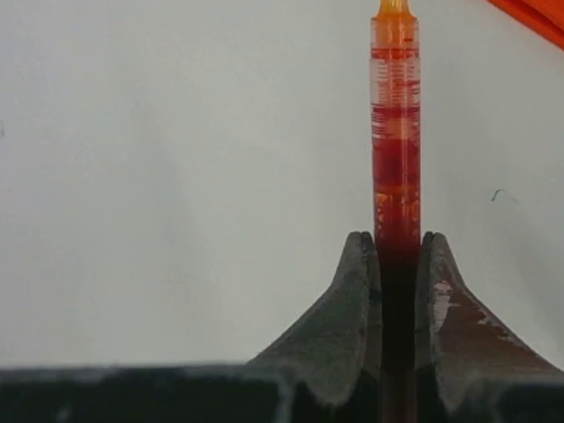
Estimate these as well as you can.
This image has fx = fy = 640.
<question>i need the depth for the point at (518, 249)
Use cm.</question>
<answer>37</answer>
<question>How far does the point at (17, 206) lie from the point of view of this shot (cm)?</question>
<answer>40</answer>
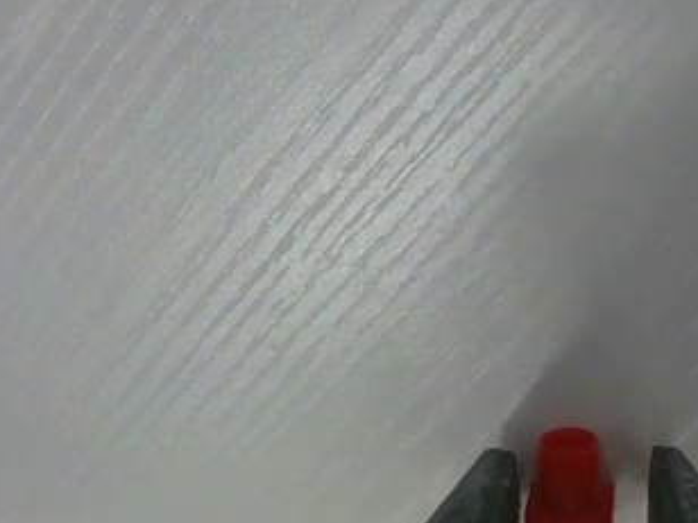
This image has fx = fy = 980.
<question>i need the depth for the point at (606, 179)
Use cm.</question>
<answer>13</answer>
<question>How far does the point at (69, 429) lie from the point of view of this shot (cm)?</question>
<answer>17</answer>
